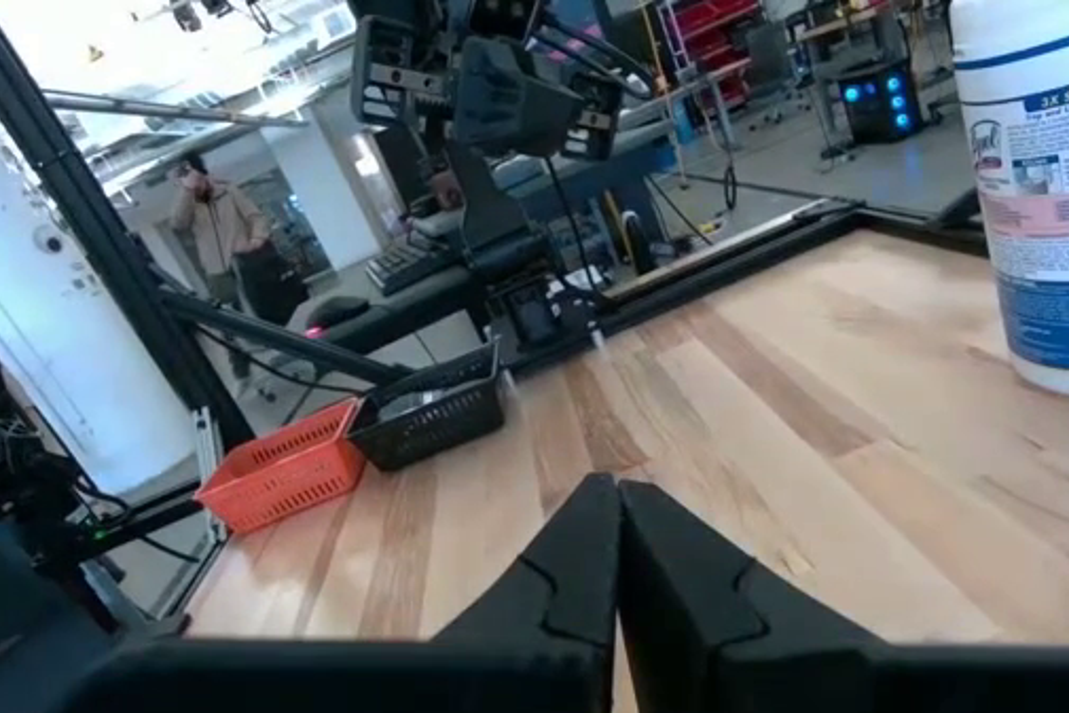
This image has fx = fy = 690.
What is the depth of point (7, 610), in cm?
138.0
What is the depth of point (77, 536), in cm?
77.8
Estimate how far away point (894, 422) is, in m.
0.412
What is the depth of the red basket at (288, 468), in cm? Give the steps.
True size ≈ 14.7 cm
Edge pixels: (207, 507), (351, 444)
Size in the image = √((351 - 207)² + (507 - 444)²) = 157 px
Depth = focal length × true size / size in the image = 690 × 14.7 / 157 = 64.6 cm
